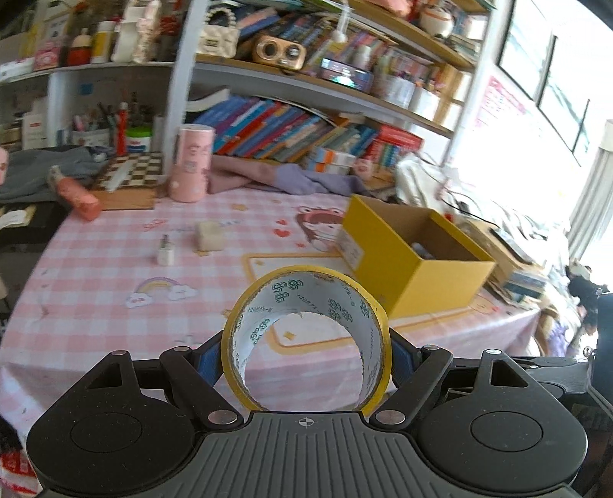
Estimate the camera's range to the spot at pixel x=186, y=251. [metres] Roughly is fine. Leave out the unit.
0.43
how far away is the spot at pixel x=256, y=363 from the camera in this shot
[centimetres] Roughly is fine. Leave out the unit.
30
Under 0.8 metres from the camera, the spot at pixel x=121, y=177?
yep
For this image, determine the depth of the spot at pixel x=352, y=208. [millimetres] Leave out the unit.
513
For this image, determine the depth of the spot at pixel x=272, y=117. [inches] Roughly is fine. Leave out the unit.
29
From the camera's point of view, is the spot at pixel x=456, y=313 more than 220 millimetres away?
yep
